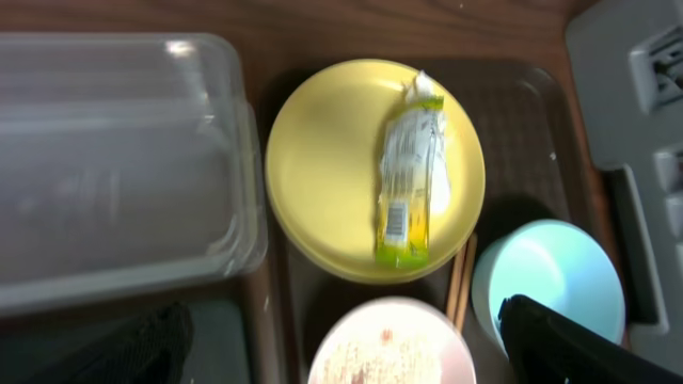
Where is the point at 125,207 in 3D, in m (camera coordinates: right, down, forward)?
(-0.165, 0.011, 0.259)

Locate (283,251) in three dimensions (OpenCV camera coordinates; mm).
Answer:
(-49, 47, 278)

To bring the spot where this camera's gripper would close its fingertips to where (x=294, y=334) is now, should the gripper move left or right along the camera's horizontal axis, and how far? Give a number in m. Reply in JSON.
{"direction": "left", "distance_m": 0.038}

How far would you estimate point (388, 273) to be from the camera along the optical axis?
0.906 ft

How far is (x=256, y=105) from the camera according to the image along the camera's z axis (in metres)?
0.296

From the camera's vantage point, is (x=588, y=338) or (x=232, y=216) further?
(x=232, y=216)

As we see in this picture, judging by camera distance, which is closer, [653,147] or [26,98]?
[26,98]

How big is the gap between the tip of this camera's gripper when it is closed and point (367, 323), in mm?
176

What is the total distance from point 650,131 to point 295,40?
324 millimetres

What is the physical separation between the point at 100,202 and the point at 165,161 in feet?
0.178

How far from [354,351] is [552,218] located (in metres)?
0.225

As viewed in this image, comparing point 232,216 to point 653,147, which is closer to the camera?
point 232,216

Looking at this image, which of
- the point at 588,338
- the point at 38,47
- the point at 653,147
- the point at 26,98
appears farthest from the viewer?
the point at 653,147

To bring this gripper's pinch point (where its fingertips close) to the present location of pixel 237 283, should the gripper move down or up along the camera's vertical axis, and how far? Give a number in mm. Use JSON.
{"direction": "down", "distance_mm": 36}

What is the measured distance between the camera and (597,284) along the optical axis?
286mm

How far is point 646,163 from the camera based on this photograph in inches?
11.95

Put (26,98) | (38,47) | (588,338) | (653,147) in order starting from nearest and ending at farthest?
1. (588,338)
2. (38,47)
3. (26,98)
4. (653,147)

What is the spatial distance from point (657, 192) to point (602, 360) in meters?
0.329

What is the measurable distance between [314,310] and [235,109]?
167 millimetres

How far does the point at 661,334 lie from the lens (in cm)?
30.1

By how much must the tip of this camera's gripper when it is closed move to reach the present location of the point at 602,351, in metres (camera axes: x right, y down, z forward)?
(0.048, -0.005, -0.033)

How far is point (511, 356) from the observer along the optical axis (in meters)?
0.092

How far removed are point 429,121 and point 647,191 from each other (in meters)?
0.213

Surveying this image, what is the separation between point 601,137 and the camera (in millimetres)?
341

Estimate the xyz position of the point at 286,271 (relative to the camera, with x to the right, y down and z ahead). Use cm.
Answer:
(-4.6, 6.2, 27.6)

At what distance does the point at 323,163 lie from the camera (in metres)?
0.296

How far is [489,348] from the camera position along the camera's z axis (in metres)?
0.298
